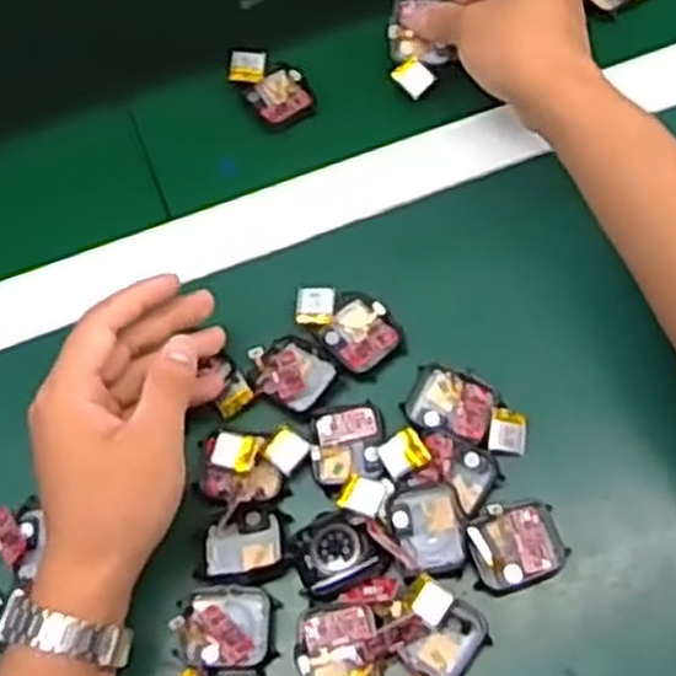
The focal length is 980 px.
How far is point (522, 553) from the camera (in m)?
0.465
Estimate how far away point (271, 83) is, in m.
0.589
